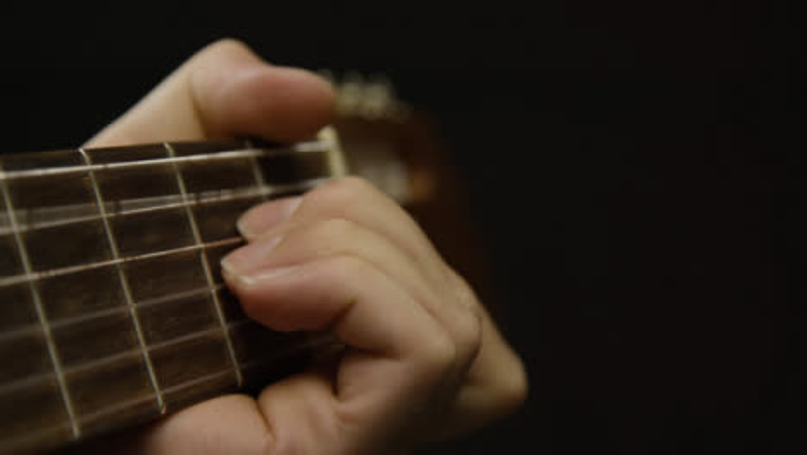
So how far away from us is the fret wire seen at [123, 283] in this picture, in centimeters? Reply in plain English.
The z-distance from the camera to the fret wire seen at [123, 283] is 14.1 cm.
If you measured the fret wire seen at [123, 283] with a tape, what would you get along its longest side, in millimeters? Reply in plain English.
Measured end to end, the fret wire seen at [123, 283] is approximately 52 mm.
